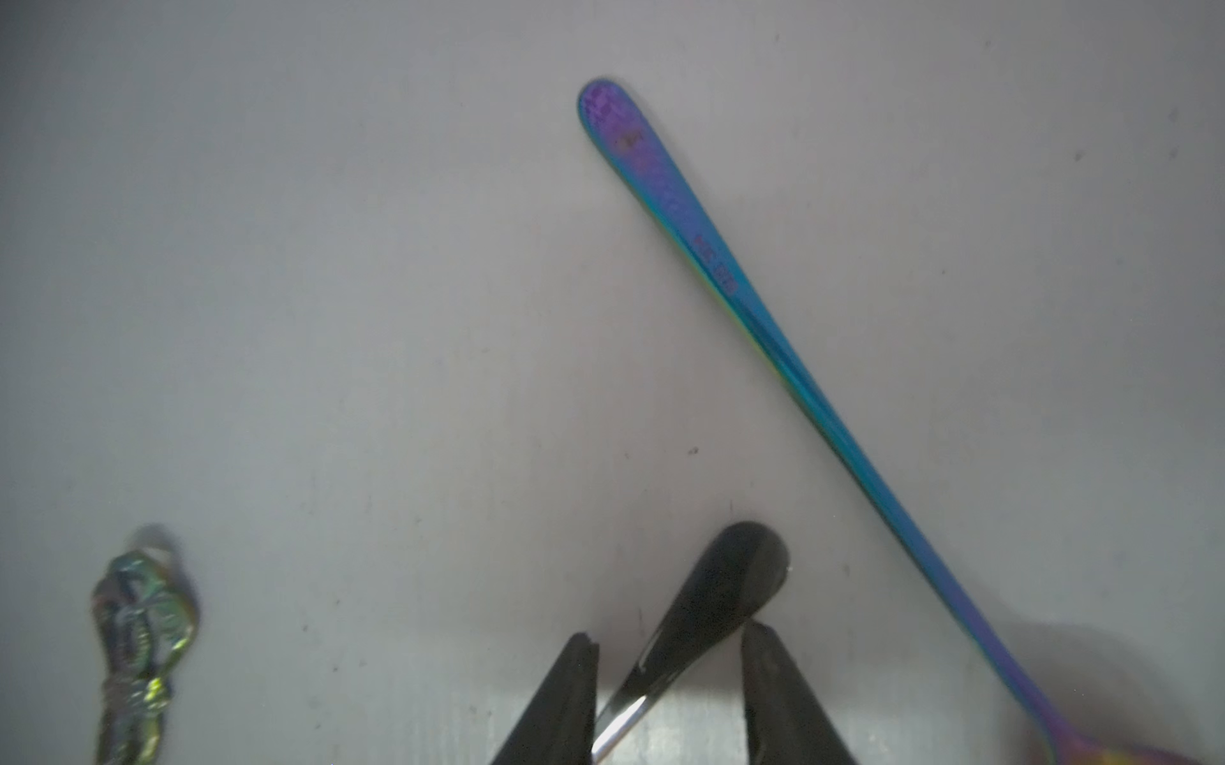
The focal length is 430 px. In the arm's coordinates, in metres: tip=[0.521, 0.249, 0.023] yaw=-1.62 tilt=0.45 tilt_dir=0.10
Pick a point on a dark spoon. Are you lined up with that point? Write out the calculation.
Dark spoon: at (722, 581)
Where the gripper would land: (647, 626)
Gap right in the picture ≈ 0.016 m
Gap up in the picture ≈ 0.013 m
Picture right, in the arm's axes = (cos(yaw), sin(yaw)) = (cos(-1.62), sin(-1.62)) = (-0.049, -0.999)
Picture up, in the arm's axes = (-sin(yaw), cos(yaw)) = (0.999, -0.049)
Move = gap right × picture right + gap up × picture up = 0.016 × (-0.049, -0.999) + 0.013 × (0.999, -0.049) = (0.012, -0.017) m
Target = tip + move = (0.521, 0.249) + (0.012, -0.017) = (0.533, 0.232) m
Distance to move = √(0.012² + (-0.017)²) = 0.021 m
Lined up (within 0.02 m)? 0.021 ≥ 0.02, so no
